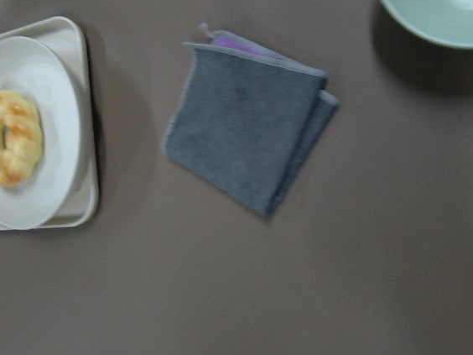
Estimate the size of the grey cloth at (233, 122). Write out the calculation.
Real size ≈ 12.4 cm
Edges: (202, 177), (275, 52)
Apparent size = √((275 - 202)² + (177 - 52)²) = 145 px
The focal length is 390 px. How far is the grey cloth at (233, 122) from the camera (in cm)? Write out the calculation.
Depth = focal length × real size / apparent size = 390 × 12.4 / 145 = 33.4 cm
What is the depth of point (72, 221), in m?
0.406
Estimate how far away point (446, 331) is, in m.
0.287
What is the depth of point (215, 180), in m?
0.341
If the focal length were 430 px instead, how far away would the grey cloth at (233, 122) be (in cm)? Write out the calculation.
Depth = focal length × real size / apparent size = 430 × 12.4 / 145 = 36.8 cm
